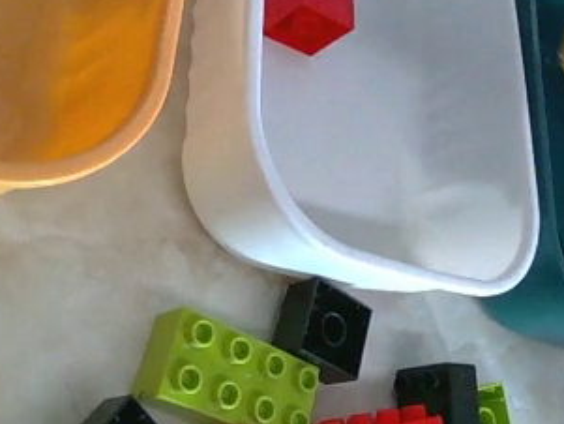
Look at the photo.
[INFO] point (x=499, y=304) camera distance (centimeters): 37.5
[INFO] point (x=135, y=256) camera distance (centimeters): 27.6
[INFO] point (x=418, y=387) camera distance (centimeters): 32.3
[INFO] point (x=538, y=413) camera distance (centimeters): 39.9
